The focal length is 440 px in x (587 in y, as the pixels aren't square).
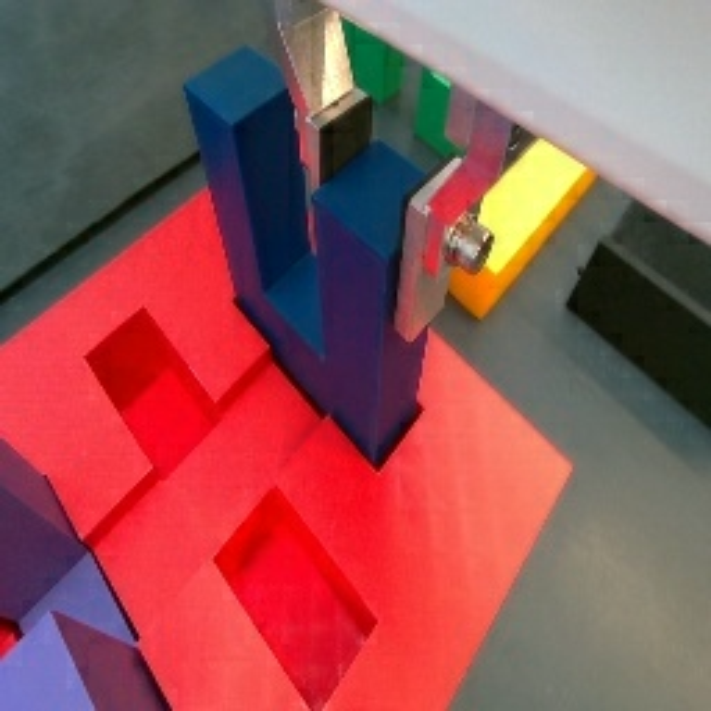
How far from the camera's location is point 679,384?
0.885 feet

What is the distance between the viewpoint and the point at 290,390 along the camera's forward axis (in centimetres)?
21.9

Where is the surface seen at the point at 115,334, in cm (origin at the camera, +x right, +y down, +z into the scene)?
(-11.8, -0.9, 22.1)

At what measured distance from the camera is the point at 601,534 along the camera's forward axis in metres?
0.238

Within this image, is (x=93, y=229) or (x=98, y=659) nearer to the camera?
(x=98, y=659)

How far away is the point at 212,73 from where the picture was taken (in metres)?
0.167

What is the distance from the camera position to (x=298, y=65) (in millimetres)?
122

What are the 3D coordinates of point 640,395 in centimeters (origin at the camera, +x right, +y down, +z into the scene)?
(18.8, 1.8, 27.6)

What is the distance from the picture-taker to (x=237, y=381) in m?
0.211

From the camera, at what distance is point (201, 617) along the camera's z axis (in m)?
0.165

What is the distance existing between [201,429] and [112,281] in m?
0.076

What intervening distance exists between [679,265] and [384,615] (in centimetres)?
28.3

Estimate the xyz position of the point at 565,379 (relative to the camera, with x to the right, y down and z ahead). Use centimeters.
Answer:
(14.1, 1.0, 28.0)

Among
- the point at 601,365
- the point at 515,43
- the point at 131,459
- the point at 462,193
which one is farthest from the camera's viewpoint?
the point at 601,365

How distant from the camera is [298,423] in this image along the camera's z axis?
8.33 inches

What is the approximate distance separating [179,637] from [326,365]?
0.097 metres

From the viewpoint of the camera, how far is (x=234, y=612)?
167 millimetres

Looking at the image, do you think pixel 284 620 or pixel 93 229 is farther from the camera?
pixel 93 229

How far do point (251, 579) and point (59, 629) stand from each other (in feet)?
0.354

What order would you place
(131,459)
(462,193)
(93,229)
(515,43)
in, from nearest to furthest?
(515,43) → (462,193) → (131,459) → (93,229)

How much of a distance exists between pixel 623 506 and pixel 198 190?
0.334 metres

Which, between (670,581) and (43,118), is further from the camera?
(43,118)

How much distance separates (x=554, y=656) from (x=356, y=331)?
0.164 meters
